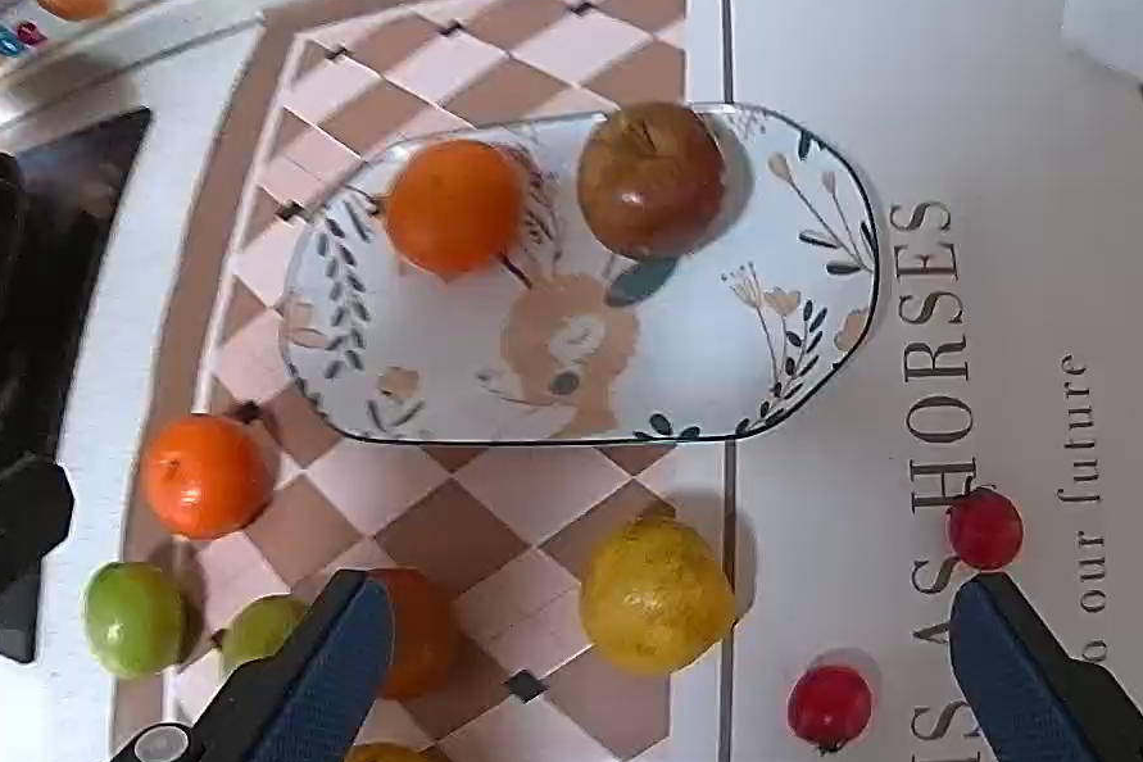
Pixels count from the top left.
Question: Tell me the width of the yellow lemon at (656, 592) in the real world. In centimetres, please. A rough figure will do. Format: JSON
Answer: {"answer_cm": 5}

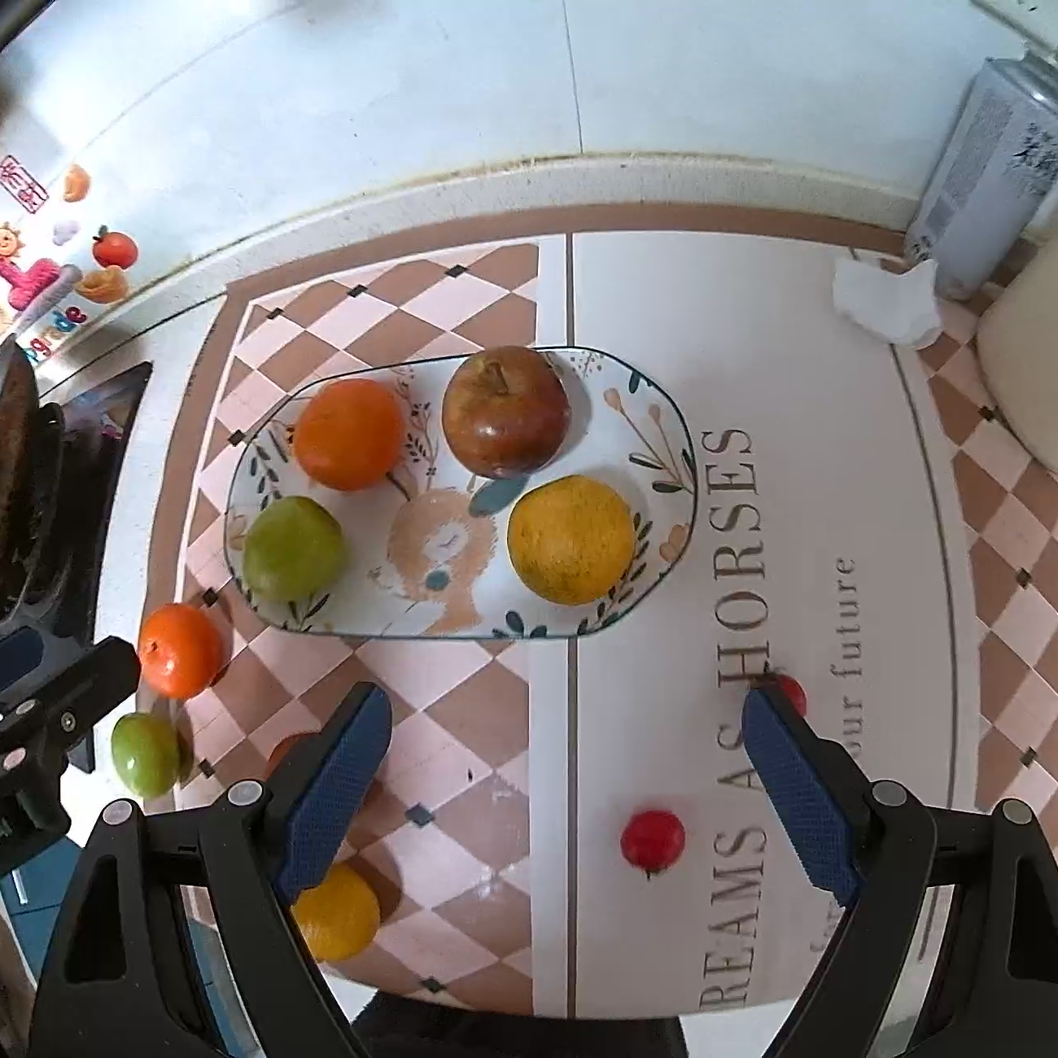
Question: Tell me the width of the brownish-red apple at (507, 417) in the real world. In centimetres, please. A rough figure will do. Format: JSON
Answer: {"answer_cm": 6}

